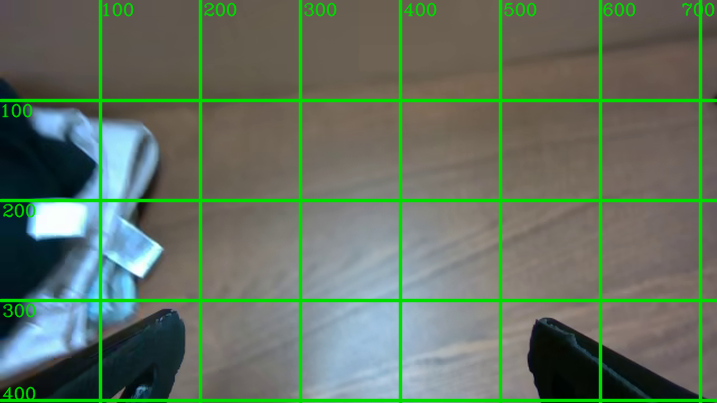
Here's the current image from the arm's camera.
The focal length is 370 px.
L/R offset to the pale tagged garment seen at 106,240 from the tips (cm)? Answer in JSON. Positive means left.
{"left_cm": 23.1}
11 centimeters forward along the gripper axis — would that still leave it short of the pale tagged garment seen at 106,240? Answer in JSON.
{"result": true}
